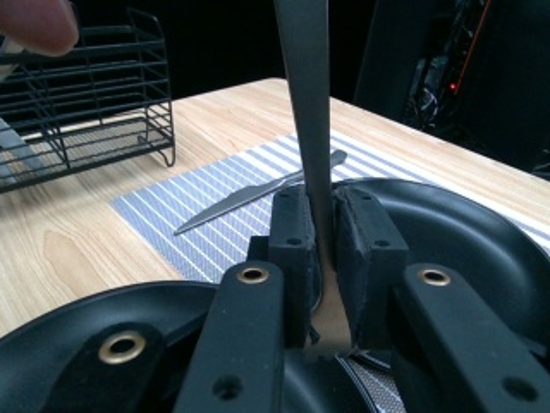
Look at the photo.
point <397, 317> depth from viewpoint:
6.9 cm
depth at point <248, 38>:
138.4 cm
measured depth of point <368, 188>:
35.2 cm
